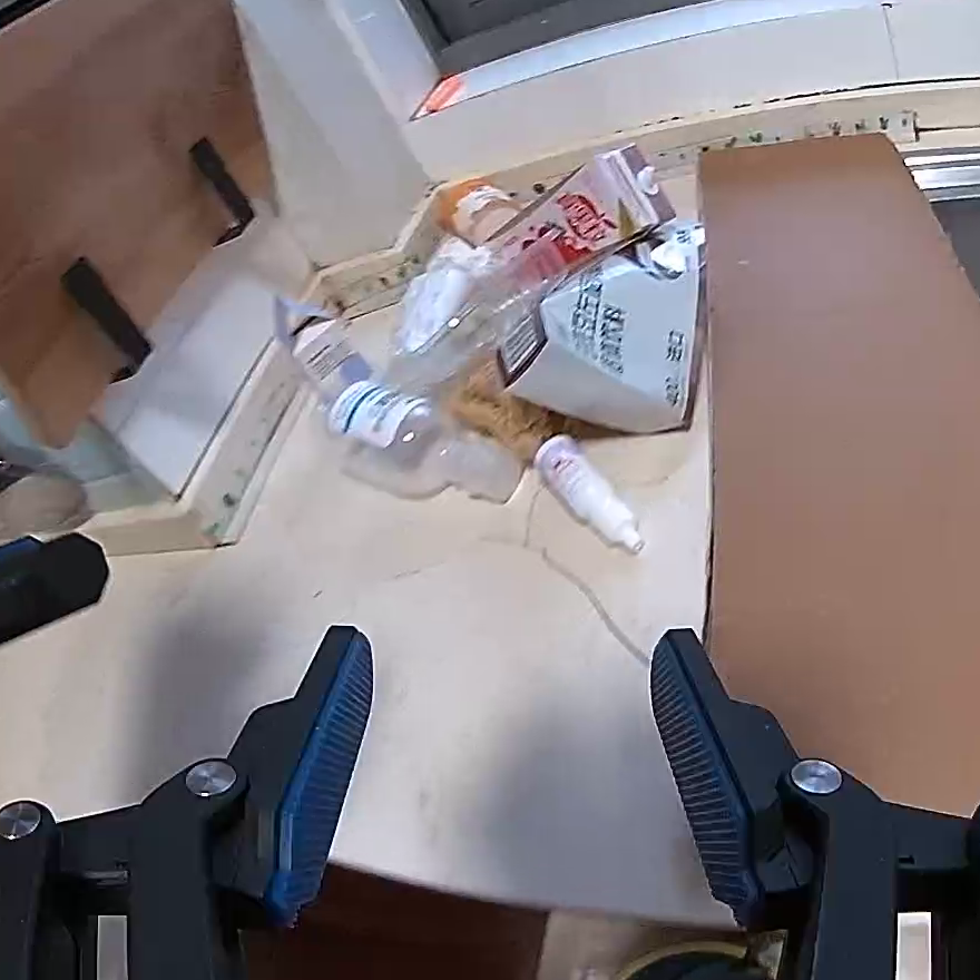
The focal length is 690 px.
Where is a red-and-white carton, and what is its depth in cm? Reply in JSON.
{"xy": [581, 228], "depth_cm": 47.3}
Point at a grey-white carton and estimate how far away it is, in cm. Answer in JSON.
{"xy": [615, 351], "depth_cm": 40.7}
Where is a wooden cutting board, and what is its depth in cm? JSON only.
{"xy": [69, 184], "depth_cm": 38.5}
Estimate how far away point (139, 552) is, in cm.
62.6
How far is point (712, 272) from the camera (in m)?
0.511
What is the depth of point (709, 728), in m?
0.090
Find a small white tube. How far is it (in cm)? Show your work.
Pixel: (587, 492)
Edge pixels: (543, 444), (636, 554)
Size in the image = √((636 - 543)² + (554 - 444)²) = 144 px
Actual size ≈ 9.0 cm
Depth = focal length × actual size / size in the image = 690 × 9.0 / 144 = 43.1 cm
